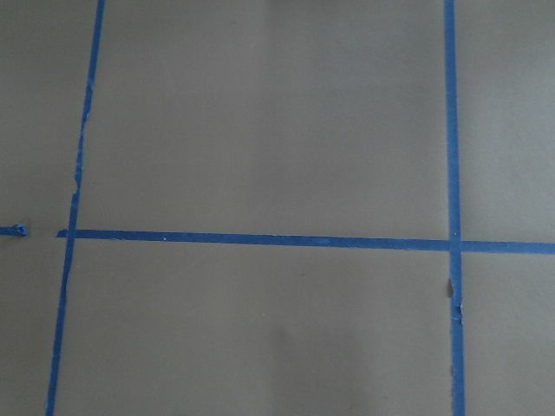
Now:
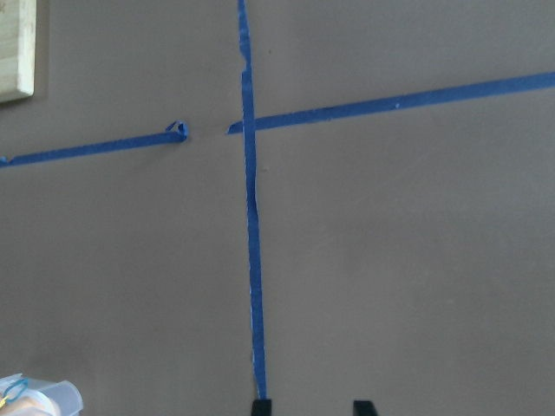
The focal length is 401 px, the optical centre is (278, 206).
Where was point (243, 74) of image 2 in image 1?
[73, 195]
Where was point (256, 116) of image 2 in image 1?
[76, 228]
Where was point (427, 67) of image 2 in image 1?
[186, 216]
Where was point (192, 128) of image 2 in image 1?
[31, 228]
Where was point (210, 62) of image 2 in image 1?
[52, 182]
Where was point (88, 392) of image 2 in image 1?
out of view
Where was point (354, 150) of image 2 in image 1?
[134, 264]
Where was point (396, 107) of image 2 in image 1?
[164, 240]
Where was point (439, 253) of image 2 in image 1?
[173, 343]
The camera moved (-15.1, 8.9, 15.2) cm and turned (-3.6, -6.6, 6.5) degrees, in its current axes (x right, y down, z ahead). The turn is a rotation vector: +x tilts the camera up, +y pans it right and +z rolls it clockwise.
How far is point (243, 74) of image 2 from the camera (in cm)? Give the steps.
Same point in image 1: (73, 195)
Lens distortion: small
Corrected for the turn = (73, 195) rotated by (3.6, 6.6, -6.5) degrees = (127, 191)
Shift in y = 191 - 74 = 117 px
Pixels from centre = 191 - 206 = -15 px
Depth = (focal length * move down - pixels from centre * move ahead) / shift = (401 * 8.9 - (-15) * 15.2) / 117 = (3568.9 - (-228)) / 117 = 3796.9 / 117 = 32.5 cm
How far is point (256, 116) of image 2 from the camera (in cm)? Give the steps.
Same point in image 1: (76, 228)
Lens distortion: small
Corrected for the turn = (76, 228) rotated by (3.6, 6.6, -6.5) degrees = (134, 221)
Shift in x = 134 - 256 = -122 px
Pixels from centre = 134 - 278 = -144 px
Depth = (focal length * move right - pixels from centre * move ahead) / shift = (401 * (-15.1) - (-144) * 15.2) / (-122) = (-6055.1 - (-2188.8)) / (-122) = -3866.3 / (-122) = 31.7 cm
